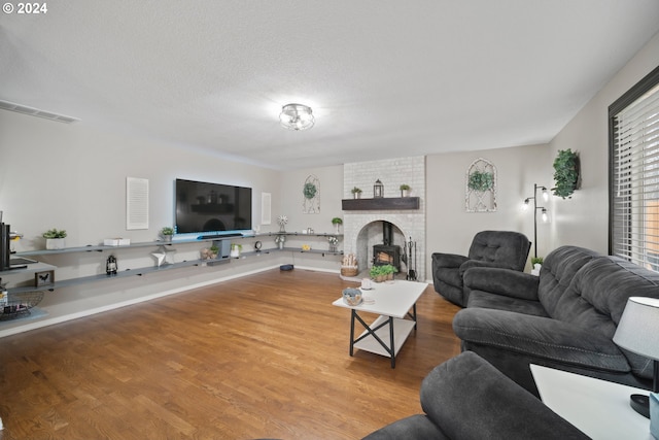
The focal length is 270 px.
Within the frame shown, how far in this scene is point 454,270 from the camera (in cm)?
373

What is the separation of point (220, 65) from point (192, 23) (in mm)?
430

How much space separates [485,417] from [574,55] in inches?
94.5

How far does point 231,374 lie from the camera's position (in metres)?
2.16

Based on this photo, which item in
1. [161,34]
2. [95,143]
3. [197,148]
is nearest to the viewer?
[161,34]

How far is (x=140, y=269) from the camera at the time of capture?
387cm

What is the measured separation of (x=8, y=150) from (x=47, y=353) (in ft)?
7.10

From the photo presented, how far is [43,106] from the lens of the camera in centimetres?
271

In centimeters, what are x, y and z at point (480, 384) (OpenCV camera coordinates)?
(53, 57, 92)

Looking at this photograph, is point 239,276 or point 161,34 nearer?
point 161,34

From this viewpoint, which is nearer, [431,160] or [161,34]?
[161,34]

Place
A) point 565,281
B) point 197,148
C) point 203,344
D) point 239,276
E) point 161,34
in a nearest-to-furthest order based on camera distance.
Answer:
point 161,34 → point 565,281 → point 203,344 → point 197,148 → point 239,276

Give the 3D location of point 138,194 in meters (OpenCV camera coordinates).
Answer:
(-2.81, -0.38, 3.90)

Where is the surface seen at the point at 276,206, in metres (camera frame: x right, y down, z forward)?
(-1.33, -0.34, 6.66)

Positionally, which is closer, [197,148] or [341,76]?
[341,76]

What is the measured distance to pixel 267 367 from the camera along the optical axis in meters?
2.26

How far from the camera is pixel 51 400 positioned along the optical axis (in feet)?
6.09

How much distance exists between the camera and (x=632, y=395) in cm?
98

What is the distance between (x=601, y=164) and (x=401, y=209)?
3.07 meters

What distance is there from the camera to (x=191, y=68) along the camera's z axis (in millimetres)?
2033

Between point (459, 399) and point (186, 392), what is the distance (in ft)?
6.31

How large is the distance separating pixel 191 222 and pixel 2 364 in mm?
2552

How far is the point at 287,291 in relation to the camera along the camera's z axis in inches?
179
